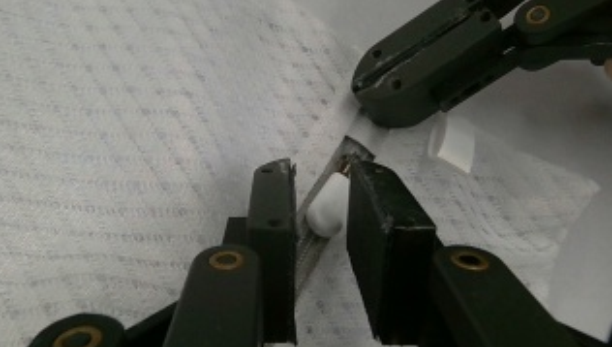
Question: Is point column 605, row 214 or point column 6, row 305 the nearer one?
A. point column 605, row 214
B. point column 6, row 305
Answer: B

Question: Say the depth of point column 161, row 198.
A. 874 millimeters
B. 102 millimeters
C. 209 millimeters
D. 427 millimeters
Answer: B

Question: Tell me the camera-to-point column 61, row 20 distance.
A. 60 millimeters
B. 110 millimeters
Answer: B

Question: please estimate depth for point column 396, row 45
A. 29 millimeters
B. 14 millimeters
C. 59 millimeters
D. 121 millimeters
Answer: D

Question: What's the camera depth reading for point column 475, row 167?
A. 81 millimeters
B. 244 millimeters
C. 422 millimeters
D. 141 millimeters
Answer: D

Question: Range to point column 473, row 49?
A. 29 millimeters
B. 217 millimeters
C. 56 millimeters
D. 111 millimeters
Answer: D

